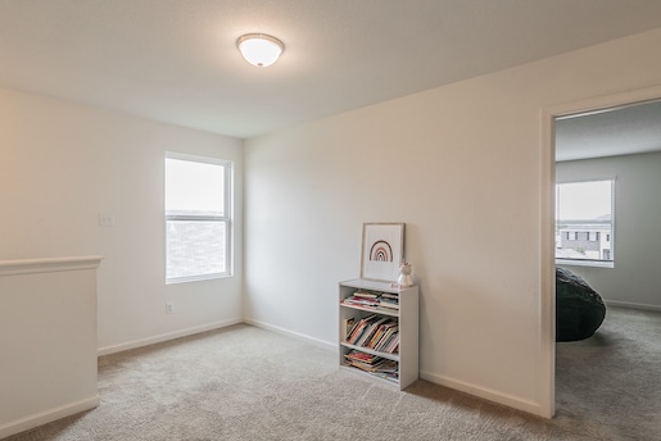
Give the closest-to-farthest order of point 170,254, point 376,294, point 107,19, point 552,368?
point 107,19 → point 552,368 → point 376,294 → point 170,254

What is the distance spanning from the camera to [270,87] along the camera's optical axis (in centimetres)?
305

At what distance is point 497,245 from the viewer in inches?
108

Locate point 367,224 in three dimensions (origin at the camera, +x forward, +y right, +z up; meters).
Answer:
(3.52, 0.34, -0.05)

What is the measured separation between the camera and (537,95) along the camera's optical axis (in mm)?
2579

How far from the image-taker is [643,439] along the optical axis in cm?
222

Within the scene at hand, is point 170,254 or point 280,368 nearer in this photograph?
point 280,368

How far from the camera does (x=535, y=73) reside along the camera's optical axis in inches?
102

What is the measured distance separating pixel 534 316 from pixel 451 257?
27.5 inches

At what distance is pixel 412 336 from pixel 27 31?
10.7 feet

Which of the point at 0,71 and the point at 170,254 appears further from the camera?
the point at 170,254

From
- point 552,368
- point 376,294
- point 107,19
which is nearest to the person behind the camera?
point 107,19

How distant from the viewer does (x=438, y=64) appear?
262cm

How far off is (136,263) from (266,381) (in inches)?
74.8

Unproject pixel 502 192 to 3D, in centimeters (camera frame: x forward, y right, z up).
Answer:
(272, 123, 19)

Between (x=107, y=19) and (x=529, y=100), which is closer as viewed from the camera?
(x=107, y=19)

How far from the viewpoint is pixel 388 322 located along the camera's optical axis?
3.16 metres

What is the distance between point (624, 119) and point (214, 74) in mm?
4058

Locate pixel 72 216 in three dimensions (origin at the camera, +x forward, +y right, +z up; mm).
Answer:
(3378, -2351, 38)

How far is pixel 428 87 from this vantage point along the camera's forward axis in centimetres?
307

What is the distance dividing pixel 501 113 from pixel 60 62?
3.06 m

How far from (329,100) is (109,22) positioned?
1.78 m

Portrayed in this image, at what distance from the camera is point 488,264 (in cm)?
278
